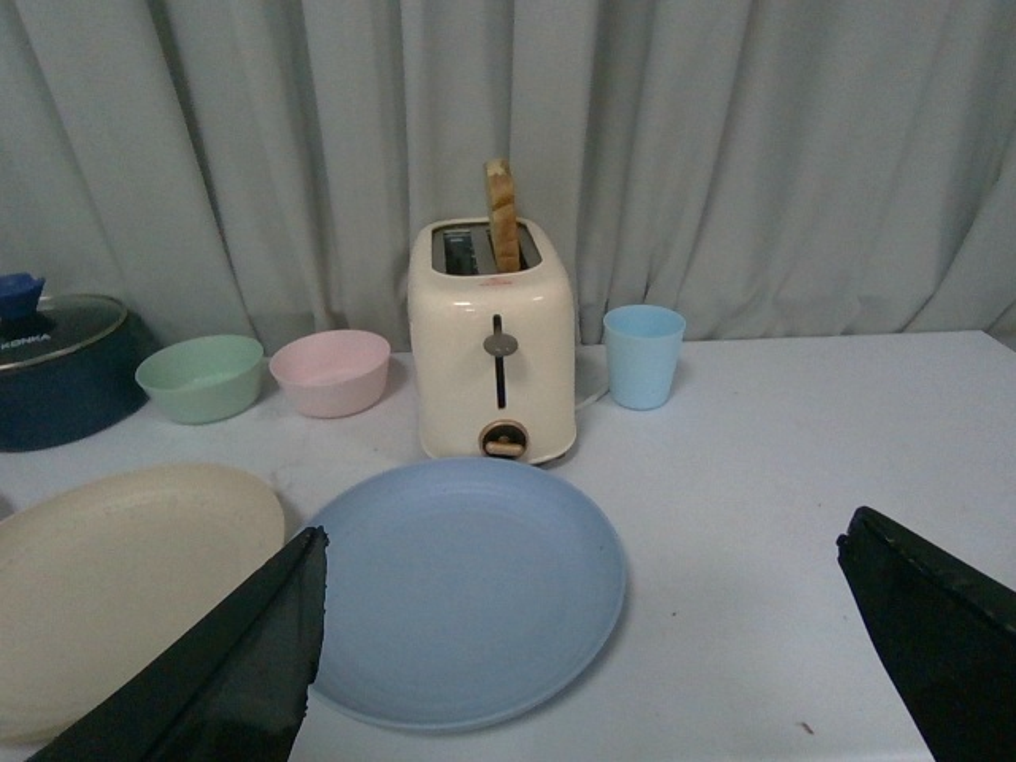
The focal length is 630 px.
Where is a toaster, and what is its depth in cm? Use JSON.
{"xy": [492, 334], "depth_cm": 46.1}
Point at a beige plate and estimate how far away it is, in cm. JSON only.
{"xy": [115, 564], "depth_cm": 45.0}
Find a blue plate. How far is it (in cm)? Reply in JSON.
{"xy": [473, 596], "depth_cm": 41.6}
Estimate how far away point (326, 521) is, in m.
0.453
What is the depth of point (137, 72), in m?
0.540
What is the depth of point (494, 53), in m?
0.548
